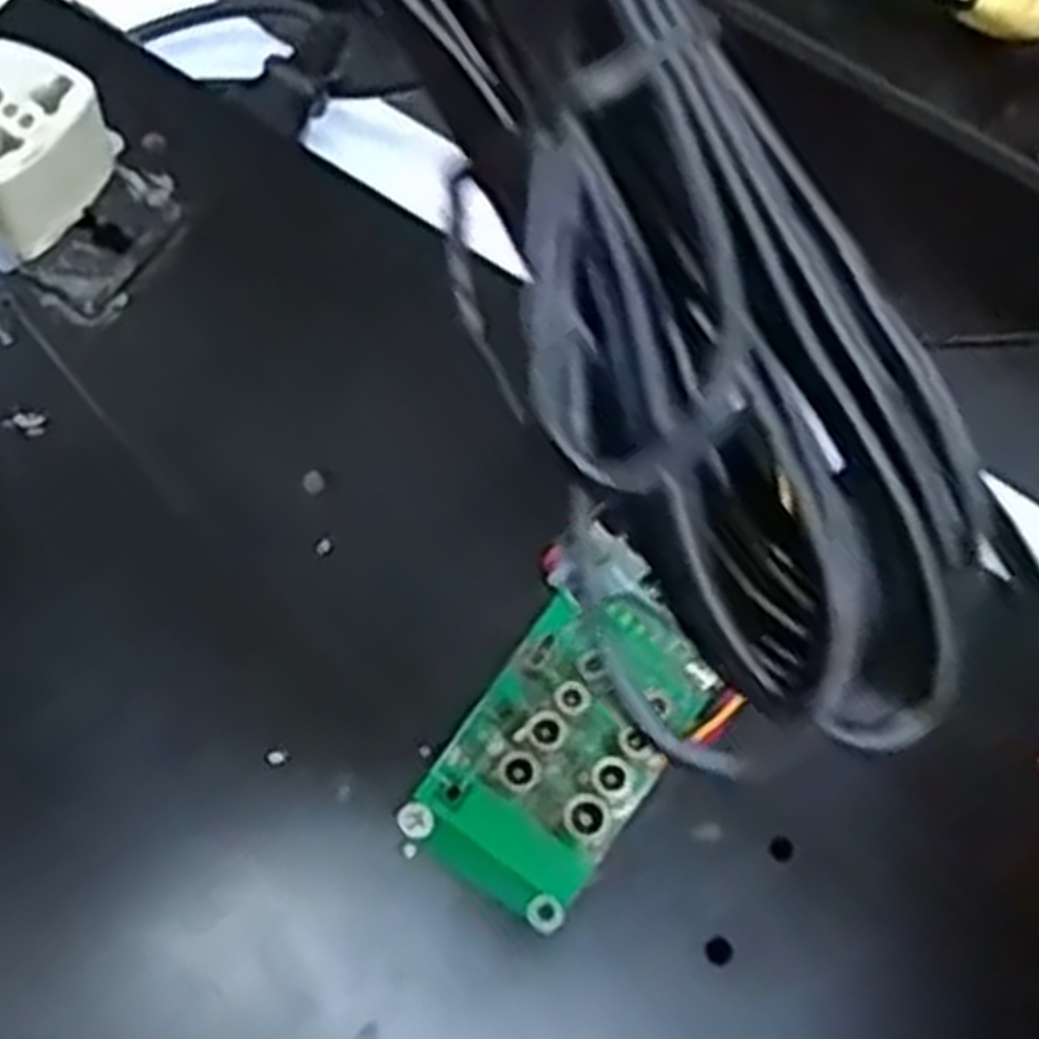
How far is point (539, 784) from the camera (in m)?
0.307
